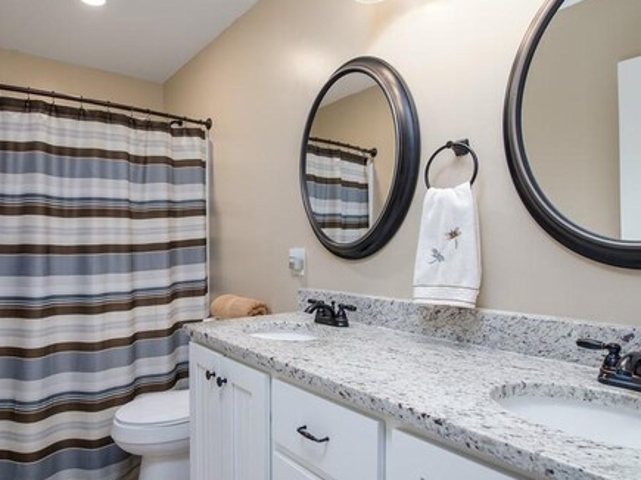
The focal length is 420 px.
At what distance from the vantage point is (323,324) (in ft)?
5.23

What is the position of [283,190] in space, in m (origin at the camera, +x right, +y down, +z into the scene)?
(-0.19, -0.24, 2.02)

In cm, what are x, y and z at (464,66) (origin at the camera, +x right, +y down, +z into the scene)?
(43, -53, 136)

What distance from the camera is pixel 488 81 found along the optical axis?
1.30m

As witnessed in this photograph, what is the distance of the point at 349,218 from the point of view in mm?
1670

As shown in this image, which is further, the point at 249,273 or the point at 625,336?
the point at 249,273

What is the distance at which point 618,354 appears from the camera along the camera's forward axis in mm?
974

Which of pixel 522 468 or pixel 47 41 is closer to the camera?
pixel 522 468

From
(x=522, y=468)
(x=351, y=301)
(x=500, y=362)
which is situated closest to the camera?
(x=522, y=468)

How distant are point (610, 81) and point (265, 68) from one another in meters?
1.50

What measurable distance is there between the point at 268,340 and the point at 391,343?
0.37 m

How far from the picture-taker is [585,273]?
3.66 ft

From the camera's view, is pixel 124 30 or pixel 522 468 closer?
pixel 522 468

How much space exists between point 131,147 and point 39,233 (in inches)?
25.6

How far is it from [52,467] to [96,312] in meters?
0.77

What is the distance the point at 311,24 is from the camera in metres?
1.88

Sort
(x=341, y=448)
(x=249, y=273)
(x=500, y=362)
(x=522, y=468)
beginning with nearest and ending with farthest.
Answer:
(x=522, y=468) → (x=341, y=448) → (x=500, y=362) → (x=249, y=273)

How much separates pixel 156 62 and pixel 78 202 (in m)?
1.33

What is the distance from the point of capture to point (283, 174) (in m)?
2.02

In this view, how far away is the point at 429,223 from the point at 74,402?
1876mm

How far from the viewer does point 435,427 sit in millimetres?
722

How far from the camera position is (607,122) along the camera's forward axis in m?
1.09

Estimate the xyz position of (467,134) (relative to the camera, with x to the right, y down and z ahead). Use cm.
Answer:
(44, -32, 135)
